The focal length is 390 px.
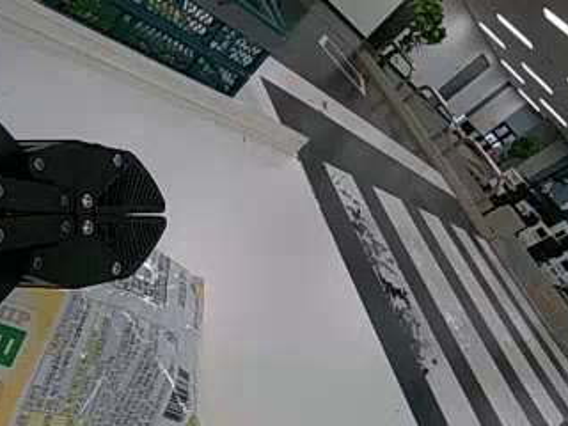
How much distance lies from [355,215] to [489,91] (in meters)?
10.094

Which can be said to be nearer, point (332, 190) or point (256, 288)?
point (256, 288)

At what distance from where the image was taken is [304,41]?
5.287 metres

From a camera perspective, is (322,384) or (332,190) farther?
(332,190)

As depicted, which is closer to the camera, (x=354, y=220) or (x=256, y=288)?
(x=256, y=288)

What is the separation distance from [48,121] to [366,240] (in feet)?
8.157

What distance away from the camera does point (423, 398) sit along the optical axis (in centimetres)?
201.8

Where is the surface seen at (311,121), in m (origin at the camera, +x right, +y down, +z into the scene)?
(0.244, -0.814, 3.429)

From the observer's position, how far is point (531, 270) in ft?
21.977

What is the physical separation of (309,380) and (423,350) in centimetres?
218.5

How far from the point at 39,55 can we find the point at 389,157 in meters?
4.560

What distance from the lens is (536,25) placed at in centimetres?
691.1

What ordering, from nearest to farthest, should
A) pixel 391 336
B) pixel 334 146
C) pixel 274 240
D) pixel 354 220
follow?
pixel 274 240 < pixel 391 336 < pixel 354 220 < pixel 334 146

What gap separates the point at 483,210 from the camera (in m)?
6.307

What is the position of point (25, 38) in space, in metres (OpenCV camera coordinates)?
(-0.290, -0.196, 0.428)

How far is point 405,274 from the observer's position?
2.849m

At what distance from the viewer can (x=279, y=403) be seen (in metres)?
0.369

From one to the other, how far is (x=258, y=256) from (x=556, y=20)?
747.5 centimetres

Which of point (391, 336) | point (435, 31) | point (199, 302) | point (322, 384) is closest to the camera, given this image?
point (199, 302)

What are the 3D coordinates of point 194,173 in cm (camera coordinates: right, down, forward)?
(-11.5, -5.1, 49.7)

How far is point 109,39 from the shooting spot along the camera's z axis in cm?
46.6

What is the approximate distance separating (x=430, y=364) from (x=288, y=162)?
2.059m

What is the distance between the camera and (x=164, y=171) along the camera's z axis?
45.8 cm
